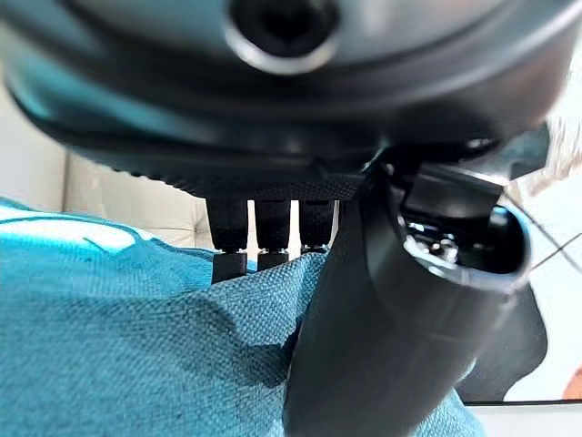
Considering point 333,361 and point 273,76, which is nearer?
point 273,76

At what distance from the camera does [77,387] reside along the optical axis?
0.270ft

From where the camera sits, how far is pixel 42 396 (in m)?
0.08

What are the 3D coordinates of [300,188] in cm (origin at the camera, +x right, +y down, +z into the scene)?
(-0.1, -1.3, 8.4)

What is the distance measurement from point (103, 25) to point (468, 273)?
0.253 feet

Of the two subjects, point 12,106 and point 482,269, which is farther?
point 12,106

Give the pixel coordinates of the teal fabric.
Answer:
[119,337]

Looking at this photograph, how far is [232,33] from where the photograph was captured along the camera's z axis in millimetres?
45

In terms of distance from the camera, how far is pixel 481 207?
67 mm

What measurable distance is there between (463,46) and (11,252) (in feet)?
0.50

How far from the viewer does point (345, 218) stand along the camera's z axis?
73 mm

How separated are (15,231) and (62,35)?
104mm

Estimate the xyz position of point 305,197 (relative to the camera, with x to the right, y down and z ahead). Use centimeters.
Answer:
(0.0, -1.0, 8.9)

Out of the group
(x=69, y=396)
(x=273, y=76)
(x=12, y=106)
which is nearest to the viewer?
(x=273, y=76)

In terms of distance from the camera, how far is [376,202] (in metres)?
0.07

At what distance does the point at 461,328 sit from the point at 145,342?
0.09m

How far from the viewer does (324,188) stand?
8.2cm

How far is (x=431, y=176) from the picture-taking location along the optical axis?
0.208 ft
